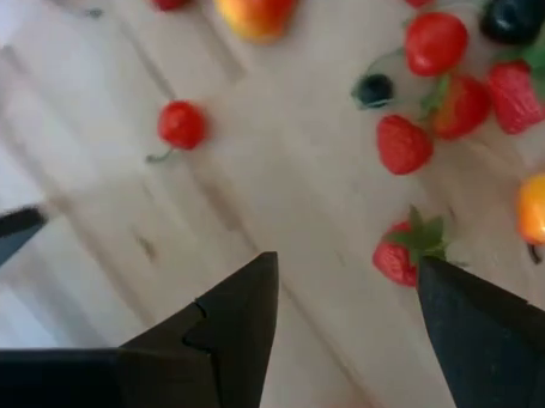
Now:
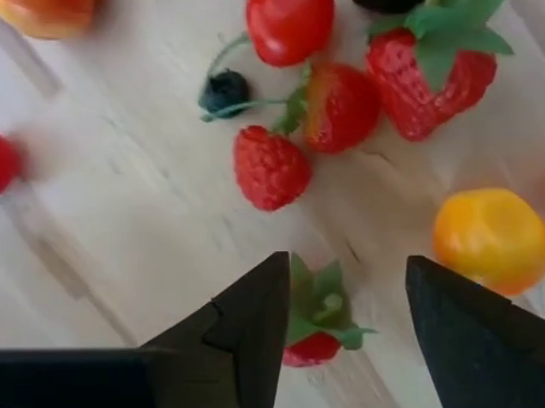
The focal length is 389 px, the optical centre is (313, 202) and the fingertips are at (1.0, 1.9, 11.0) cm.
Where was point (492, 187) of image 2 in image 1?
out of view
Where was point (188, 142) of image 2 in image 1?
[339, 123]
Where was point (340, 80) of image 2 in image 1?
[467, 89]
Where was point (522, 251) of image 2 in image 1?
out of view
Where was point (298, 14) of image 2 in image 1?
[444, 42]
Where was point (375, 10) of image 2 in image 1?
[498, 43]
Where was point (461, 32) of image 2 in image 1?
out of view
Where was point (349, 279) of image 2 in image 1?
[448, 231]
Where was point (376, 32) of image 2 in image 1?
[501, 61]
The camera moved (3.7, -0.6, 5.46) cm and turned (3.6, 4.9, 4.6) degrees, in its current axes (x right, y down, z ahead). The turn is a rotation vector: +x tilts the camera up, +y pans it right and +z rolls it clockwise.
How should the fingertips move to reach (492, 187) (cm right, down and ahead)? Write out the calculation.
In image 1: out of view, so can't triangulate
Depth ≈ 12.0 cm
Right of the camera = (x - centre x) × depth / focal length = (492 - 313) × 12.0 / 389 = 5.5 cm
Down from the camera = (y - centre y) × depth / focal length = (187 - 202) × 12.0 / 389 = -0.5 cm
Offset = (right, down, depth) - fingertips = (5.5, -0.5, 12.0) - (1.0, 1.9, 11.0) = (4.5, -2.4, 1.0) cm
Between the fingers? no
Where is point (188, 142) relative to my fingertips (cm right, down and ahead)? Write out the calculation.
In image 1: (339, 123)
Lens distortion: small
With the camera's turn undone = (339, 123) rotated by (-3.6, -4.9, -4.6) degrees = (300, 148)
Disparity in x = 300 - 188 = 112 px
Pixels from centre = 300 - 313 = -13 px
Depth = (focal length × move right - pixels from centre × move ahead) / disparity = (389 × 3.7 - (-13) × 5.46) / 112 = (1439.3 - (-70.98)) / 112 = 1510.28 / 112 = 13.5 cm
Right of the camera = (x - centre x) × depth / focal length = (188 - 313) × 13.5 / 389 = -4.3 cm
Down from the camera = (y - centre y) × depth / focal length = (142 - 202) × 13.5 / 389 = -2.1 cm
Offset = (right, down, depth) - fingertips = (-4.3, -2.1, 13.5) - (1.0, 1.9, 11.0) = (-5.3, -4.0, 2.5) cm
Between the fingers? no
